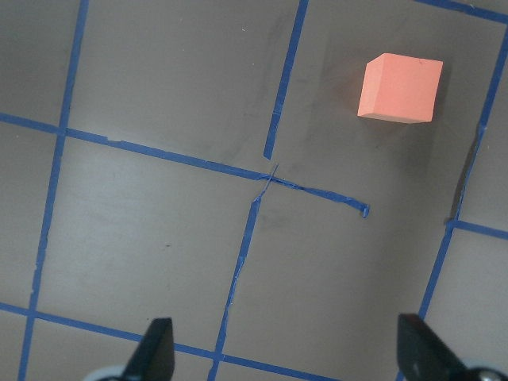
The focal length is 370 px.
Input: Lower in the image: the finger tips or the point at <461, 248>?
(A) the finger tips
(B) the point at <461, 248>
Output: A
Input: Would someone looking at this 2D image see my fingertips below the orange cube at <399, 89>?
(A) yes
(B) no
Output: A
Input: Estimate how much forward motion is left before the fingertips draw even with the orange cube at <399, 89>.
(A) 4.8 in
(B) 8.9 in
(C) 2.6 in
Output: B
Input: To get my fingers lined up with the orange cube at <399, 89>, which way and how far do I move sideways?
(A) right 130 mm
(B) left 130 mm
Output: A
